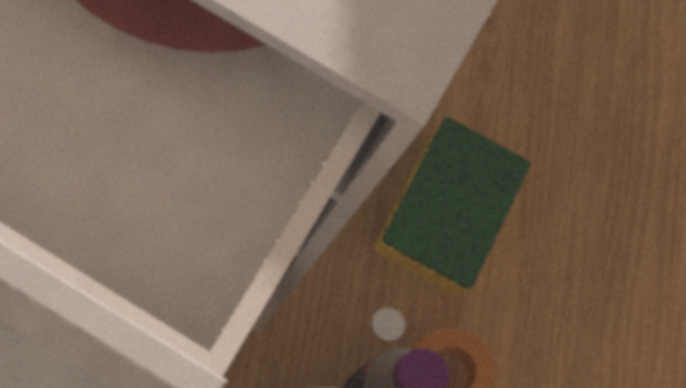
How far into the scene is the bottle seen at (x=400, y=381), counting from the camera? Around 0.627 m
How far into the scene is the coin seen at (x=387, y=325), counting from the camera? Around 0.770 m
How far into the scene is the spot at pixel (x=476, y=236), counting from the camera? Around 0.775 m
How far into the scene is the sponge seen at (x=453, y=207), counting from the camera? Around 0.778 m
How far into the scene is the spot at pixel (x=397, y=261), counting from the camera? Around 0.782 m
